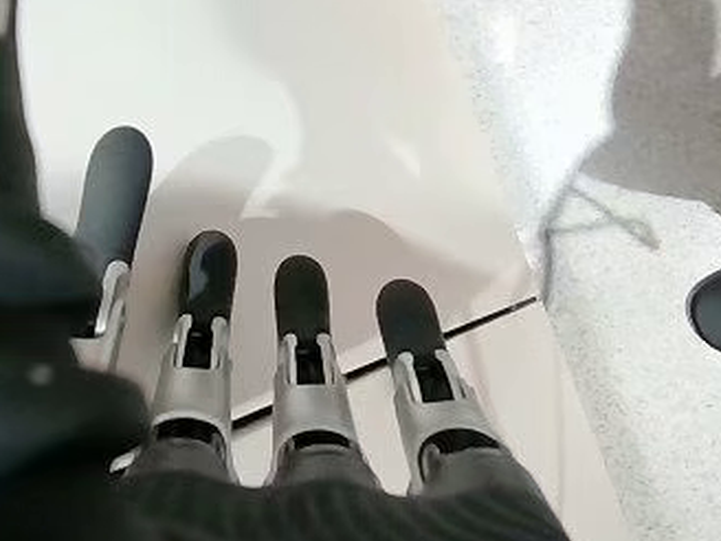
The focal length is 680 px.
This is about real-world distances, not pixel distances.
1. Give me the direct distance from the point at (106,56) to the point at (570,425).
around 37.4 centimeters
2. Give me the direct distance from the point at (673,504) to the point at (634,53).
around 32.3 centimeters
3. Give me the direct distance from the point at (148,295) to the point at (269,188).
around 7.6 centimeters
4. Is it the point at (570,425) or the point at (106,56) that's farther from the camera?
the point at (570,425)
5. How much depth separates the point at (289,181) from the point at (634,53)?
around 33.7 centimeters
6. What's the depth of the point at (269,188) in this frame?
around 21.8 centimeters
